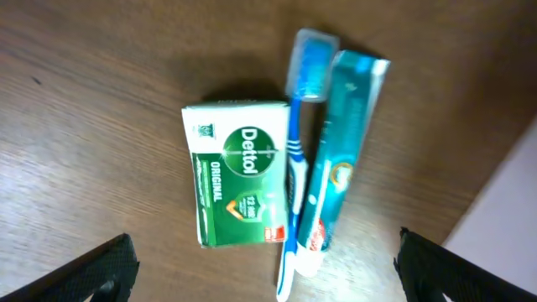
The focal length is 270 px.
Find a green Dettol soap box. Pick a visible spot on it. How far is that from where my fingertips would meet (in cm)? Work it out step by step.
Where the fingertips would meet: at (266, 247), depth: about 9.5 cm
Green Dettol soap box: at (236, 130), depth: about 14.6 cm
Forward = object depth - fingertip depth = 14.6 - 9.5 = 5.1 cm
Right of the fingertips: about -1.7 cm
Down from the fingertips: about -4.5 cm
Distance = sqrt(forward^2 + right^2 + down^2) = sqrt(5.1^2 + (-1.7)^2 + (-4.5)^2) = 7.0 cm
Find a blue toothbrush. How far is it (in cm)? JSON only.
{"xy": [315, 44], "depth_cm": 14.4}
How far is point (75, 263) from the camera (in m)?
0.072
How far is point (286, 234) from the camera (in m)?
0.170
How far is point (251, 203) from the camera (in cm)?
15.9
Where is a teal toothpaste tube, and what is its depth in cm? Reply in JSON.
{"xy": [358, 70], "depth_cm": 15.0}
